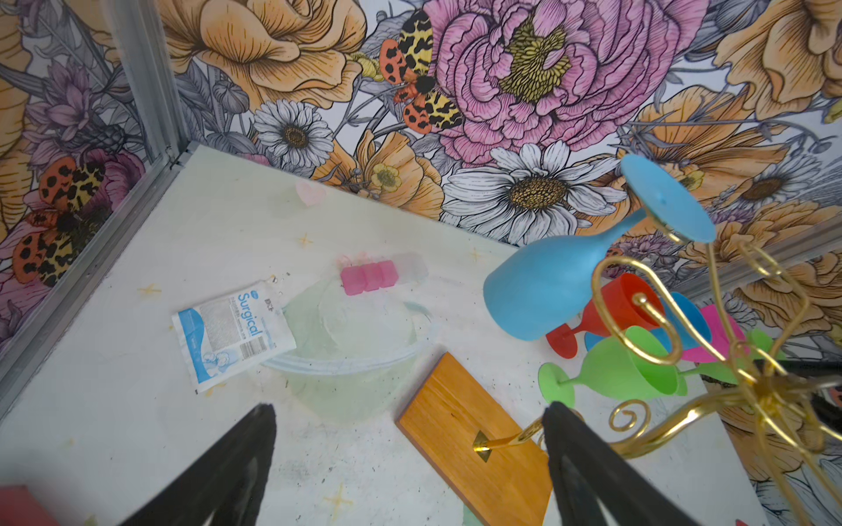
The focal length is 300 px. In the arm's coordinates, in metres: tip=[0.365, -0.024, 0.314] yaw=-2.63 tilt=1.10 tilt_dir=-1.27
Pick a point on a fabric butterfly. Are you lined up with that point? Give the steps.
Fabric butterfly: at (431, 112)
Where the gripper would land if lowered vertically: (310, 454)
Gap right in the image ≈ 0.088 m
Gap up in the image ≈ 0.416 m
Image right, in the arm's axes = (cos(yaw), sin(yaw)) = (cos(-2.63), sin(-2.63)) = (-0.872, -0.490)
Image up, in the arm's axes = (-sin(yaw), cos(yaw)) = (0.490, -0.872)
Move = gap right * image right + gap up * image up = 0.088 * (-0.872, -0.490) + 0.416 * (0.490, -0.872) = (0.127, -0.406) m
Target = tip + move = (0.365, -0.024) + (0.127, -0.406) = (0.492, -0.430) m
Distance to move = sqrt(0.127^2 + (-0.406)^2) = 0.425 m
Lined up (within 0.02 m)? 0.425 >= 0.02, so no
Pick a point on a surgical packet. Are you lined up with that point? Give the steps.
Surgical packet: at (232, 331)
Where the gripper would land if lowered vertically: (310, 454)
Gap right in the image ≈ -0.114 m
Gap up in the image ≈ 0.118 m
Image right, in the arm's axes = (cos(yaw), sin(yaw)) = (cos(-2.63), sin(-2.63)) = (-0.872, -0.490)
Image up, in the arm's axes = (-sin(yaw), cos(yaw)) = (0.490, -0.872)
Move = gap right * image right + gap up * image up = -0.114 * (-0.872, -0.490) + 0.118 * (0.490, -0.872) = (0.157, -0.047) m
Target = tip + move = (0.365, -0.024) + (0.157, -0.047) = (0.522, -0.071) m
Distance to move = sqrt(0.157^2 + (-0.047)^2) = 0.164 m
Lined up (within 0.02 m)? 0.164 >= 0.02, so no
